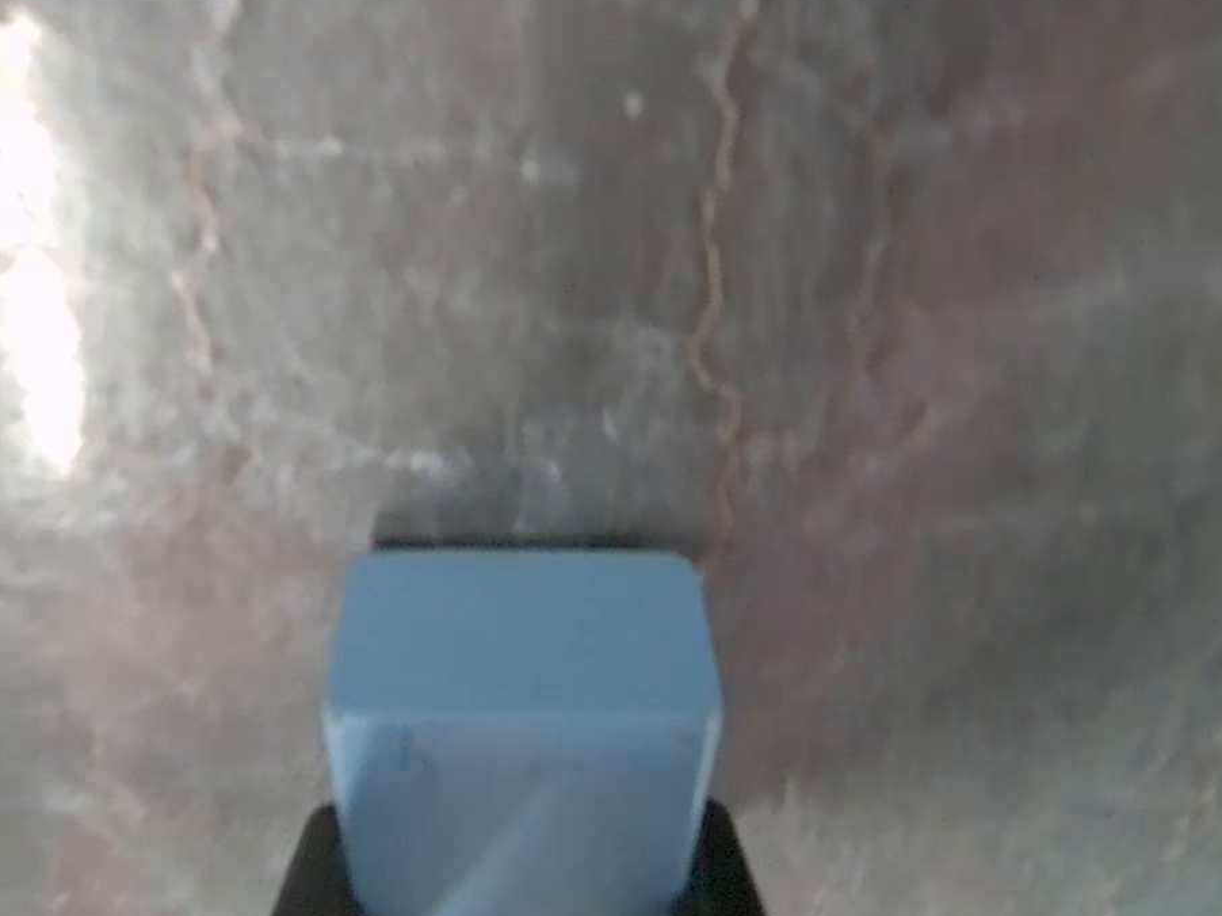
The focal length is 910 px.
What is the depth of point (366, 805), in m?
0.071
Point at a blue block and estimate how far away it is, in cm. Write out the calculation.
Position in the image: (519, 683)
Edge pixels: (340, 816), (701, 816)
Size in the image = 701 − 340 = 361 px
Real size ≈ 2.8 cm
Depth = focal length × real size ÷ size in the image = 910 × 2.8 ÷ 361 = 7.1 cm
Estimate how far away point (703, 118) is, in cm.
5.7
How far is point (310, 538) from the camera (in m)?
0.076
